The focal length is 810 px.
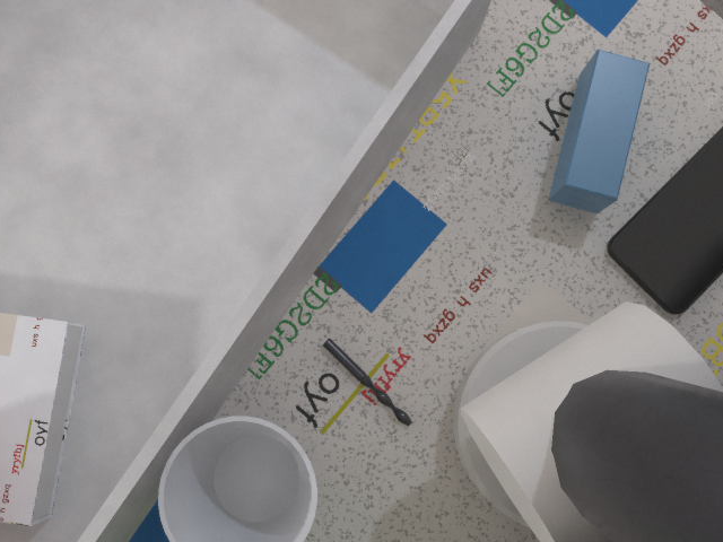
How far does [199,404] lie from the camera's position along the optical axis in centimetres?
46.7

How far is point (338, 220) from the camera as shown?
1.719 ft

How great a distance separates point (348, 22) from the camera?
0.591m

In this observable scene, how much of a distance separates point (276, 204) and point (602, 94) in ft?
0.774

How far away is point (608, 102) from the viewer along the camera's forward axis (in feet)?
1.761

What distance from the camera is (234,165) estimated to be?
0.577 metres

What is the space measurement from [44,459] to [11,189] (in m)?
0.191

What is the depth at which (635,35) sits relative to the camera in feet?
1.947

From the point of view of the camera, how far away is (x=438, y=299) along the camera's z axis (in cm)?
56.8

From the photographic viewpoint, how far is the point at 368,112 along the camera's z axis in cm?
58.2

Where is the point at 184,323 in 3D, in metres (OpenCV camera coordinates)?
(-0.122, 0.036, 0.563)

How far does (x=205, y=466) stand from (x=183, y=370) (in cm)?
7.0

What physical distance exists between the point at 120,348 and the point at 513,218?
0.290m

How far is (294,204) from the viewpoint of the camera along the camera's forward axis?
0.574m

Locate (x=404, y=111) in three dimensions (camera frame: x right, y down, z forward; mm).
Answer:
(27, -99, 498)

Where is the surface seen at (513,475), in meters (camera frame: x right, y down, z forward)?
(0.076, 0.102, 0.400)

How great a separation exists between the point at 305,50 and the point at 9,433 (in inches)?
12.94
